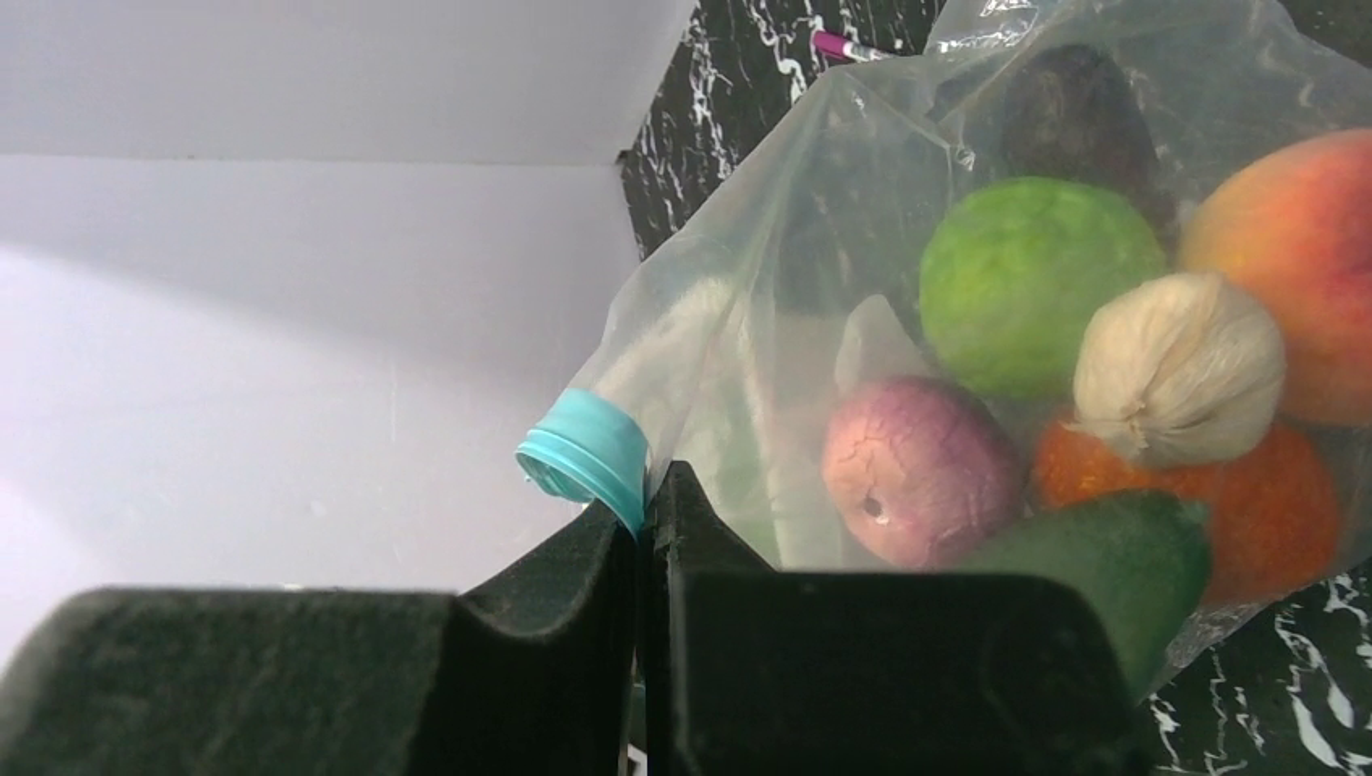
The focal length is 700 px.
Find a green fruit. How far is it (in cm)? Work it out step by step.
Position in the image: (1045, 246)
Edge pixels: (949, 215), (1086, 325)
Size in pixels = √((1086 − 949)² + (325 − 215)²) = 176 px
Actual size ≈ 6.1 cm
Distance from the camera = focal length × actual size / size in pixels = 700 × 6.1 / 176 = 24.3 cm
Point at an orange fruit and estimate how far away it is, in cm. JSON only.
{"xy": [1269, 493], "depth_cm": 23.6}
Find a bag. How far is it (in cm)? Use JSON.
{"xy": [987, 340], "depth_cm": 24.4}
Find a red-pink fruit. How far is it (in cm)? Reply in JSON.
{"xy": [921, 461], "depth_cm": 23.5}
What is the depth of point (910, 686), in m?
0.031
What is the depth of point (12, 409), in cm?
66.6
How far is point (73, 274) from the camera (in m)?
0.717
